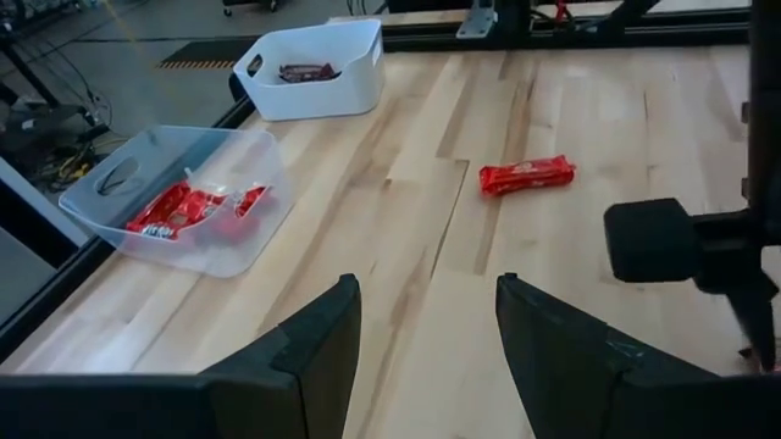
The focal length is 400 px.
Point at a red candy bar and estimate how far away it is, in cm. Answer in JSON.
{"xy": [541, 172], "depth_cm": 39.3}
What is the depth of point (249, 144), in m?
0.483
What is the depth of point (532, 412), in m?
0.085
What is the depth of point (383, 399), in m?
0.280
